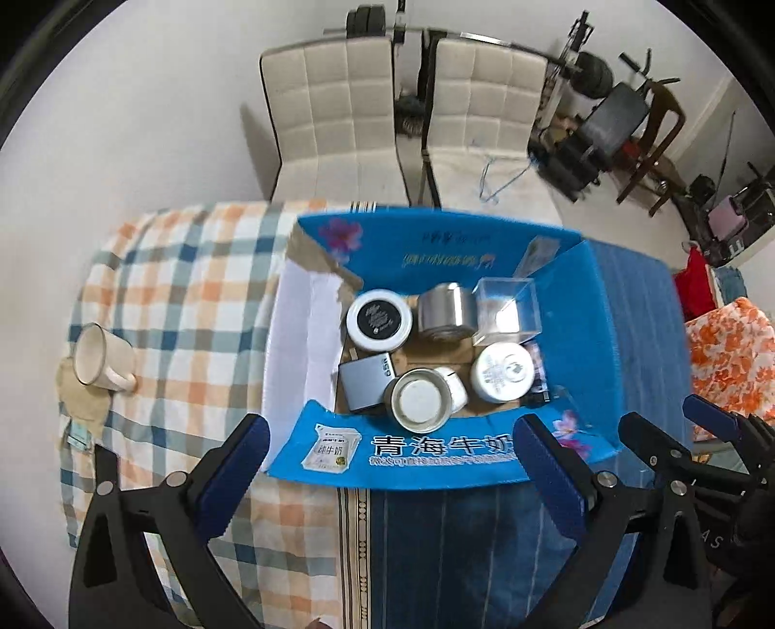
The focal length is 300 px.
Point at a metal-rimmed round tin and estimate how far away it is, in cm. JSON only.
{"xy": [419, 399], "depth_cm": 25.6}
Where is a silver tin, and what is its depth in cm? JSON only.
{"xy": [446, 310], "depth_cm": 27.9}
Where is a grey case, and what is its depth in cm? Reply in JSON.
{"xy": [368, 382], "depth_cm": 27.8}
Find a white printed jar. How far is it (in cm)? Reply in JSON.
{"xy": [503, 373], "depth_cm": 27.6}
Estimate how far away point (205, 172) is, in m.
0.599
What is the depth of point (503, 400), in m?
0.271
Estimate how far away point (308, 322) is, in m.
0.284
